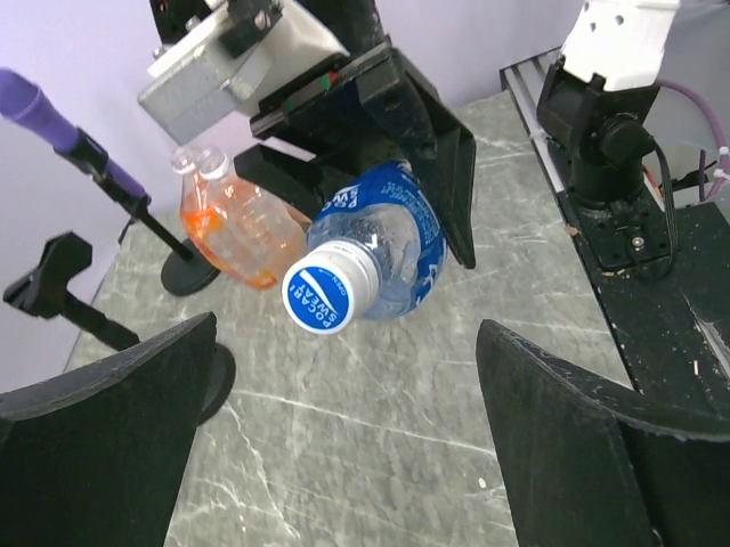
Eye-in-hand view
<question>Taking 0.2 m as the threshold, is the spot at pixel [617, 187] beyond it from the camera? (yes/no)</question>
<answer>yes</answer>
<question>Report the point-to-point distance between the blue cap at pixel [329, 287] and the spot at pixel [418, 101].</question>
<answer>Taking depth into account, the blue cap at pixel [329, 287] and the spot at pixel [418, 101] are 0.094 m apart.</answer>
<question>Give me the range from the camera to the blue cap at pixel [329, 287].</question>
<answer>The image puts the blue cap at pixel [329, 287] at a depth of 0.157 m.</answer>
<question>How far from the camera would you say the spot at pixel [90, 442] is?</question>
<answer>The depth at the spot at pixel [90, 442] is 0.082 m.</answer>
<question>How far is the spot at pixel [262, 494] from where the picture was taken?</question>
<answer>By my estimate, the spot at pixel [262, 494] is 0.430 m from the camera.</answer>
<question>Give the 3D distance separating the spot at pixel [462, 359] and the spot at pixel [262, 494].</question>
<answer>The Euclidean distance from the spot at pixel [462, 359] to the spot at pixel [262, 494] measures 0.233 m.</answer>
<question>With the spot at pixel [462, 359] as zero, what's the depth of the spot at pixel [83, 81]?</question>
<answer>The depth gap between the spot at pixel [462, 359] and the farther spot at pixel [83, 81] is 0.222 m.</answer>
